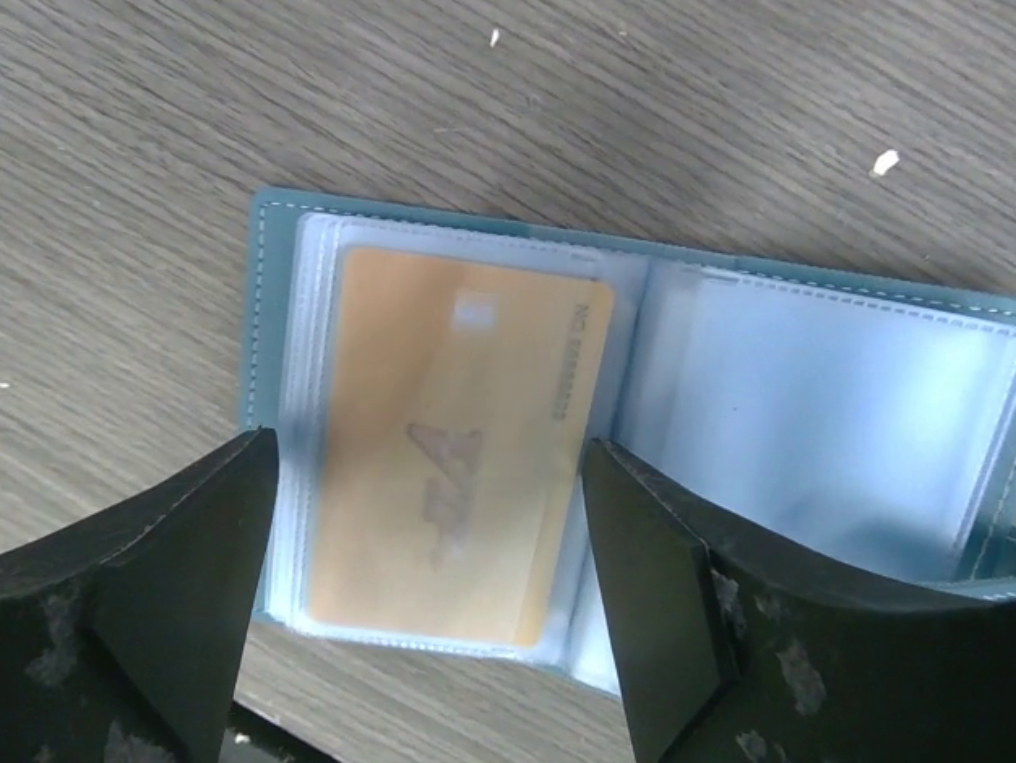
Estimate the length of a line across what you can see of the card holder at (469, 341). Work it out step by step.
Real size ~ 16.6 cm
Edges: (241, 408), (1013, 524)
Apparent size = sqrt((1013 - 241)**2 + (524 - 408)**2) = 781 px
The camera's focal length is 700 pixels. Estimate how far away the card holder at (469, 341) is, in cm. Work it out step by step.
Depth = focal length * real size / apparent size = 700 * 16.6 / 781 = 14.9 cm
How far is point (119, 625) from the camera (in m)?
0.079
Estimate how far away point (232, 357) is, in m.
0.163
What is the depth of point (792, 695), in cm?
6.3
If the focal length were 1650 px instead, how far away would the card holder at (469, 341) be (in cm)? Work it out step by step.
Depth = focal length * real size / apparent size = 1650 * 16.6 / 781 = 35.1 cm
